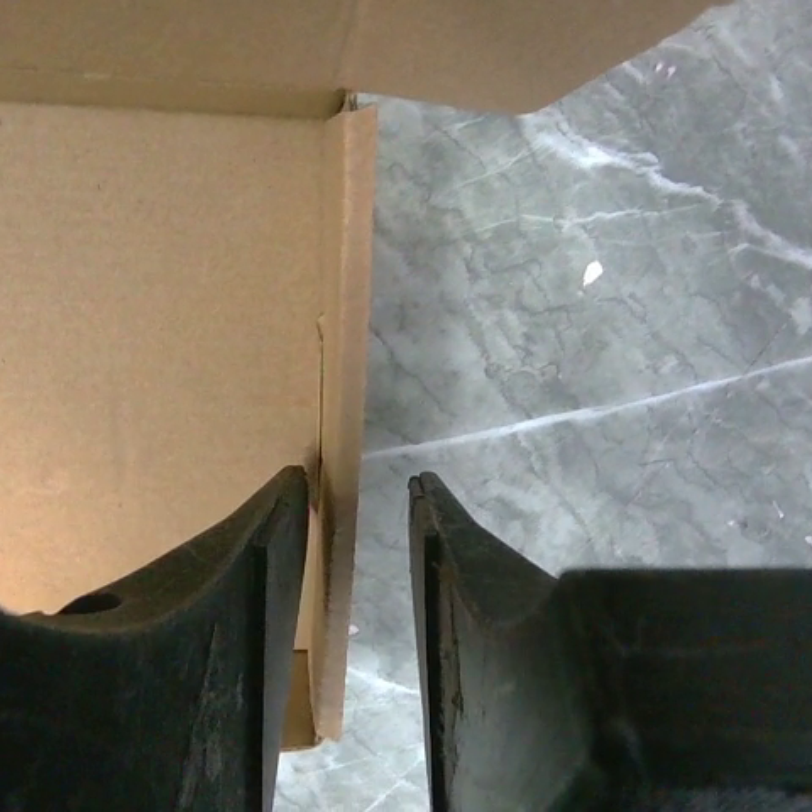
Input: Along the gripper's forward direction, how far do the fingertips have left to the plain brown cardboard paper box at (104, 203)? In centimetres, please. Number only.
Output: 3.2
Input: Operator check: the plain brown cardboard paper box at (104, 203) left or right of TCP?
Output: left
